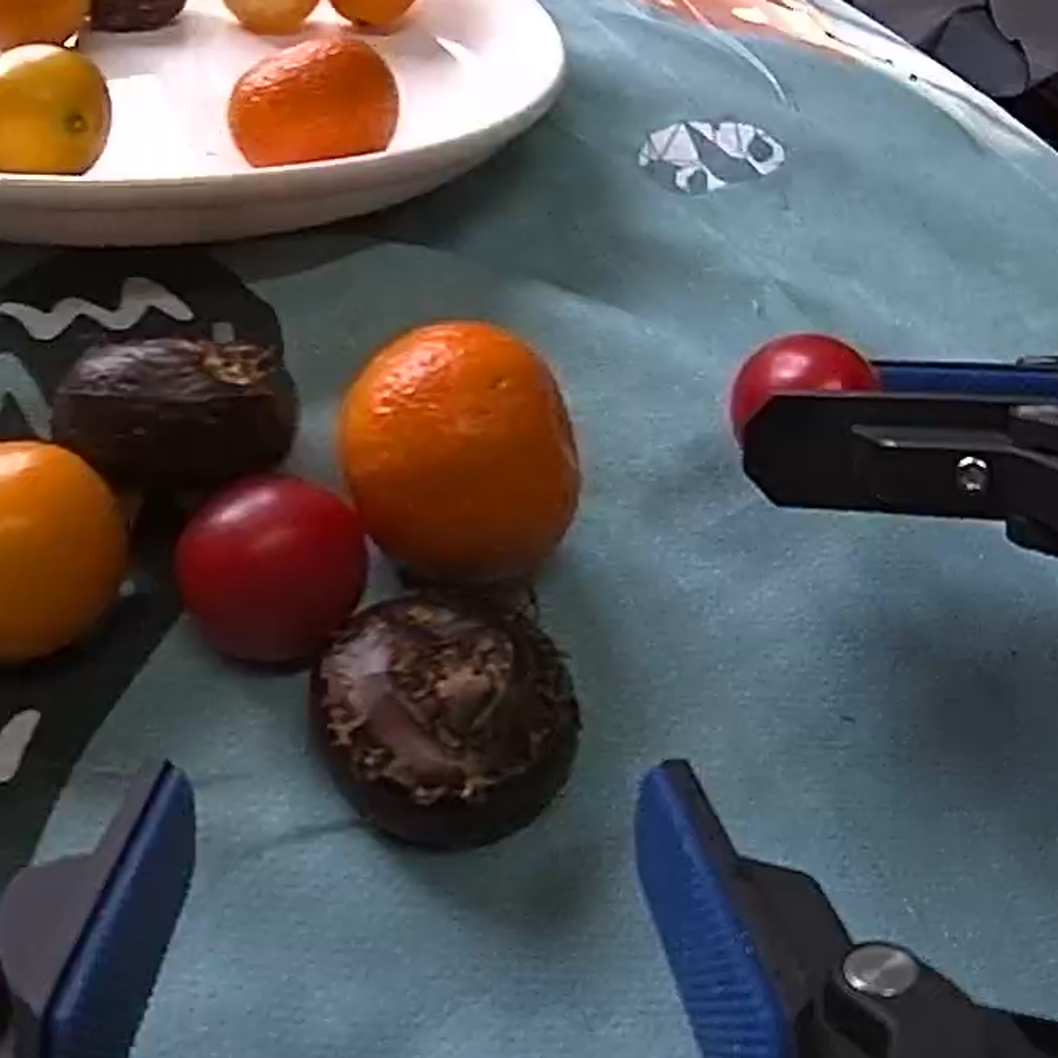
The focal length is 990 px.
To carry something from the red fruit located at (273,553) over to the dark brown fruit located at (443,698), which direction in the camera image does the arm travel, right or left?
right

If the aim is to nudge the red fruit located at (273,553) so it ends up further from the dark brown fruit located at (443,698), should the gripper contact the red fruit located at (273,553) on its right or left side from the camera's perspective?
right

